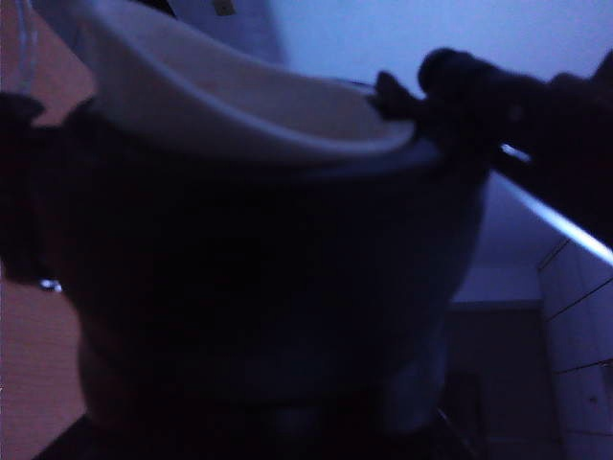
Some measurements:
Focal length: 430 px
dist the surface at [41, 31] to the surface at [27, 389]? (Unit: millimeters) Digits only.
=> 320
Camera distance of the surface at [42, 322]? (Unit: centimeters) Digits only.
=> 38.2
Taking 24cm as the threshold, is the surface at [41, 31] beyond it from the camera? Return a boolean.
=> true
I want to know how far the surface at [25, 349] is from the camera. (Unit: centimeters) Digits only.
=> 36.1
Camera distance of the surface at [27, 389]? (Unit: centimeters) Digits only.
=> 36.0
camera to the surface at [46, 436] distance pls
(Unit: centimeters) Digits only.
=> 37.6
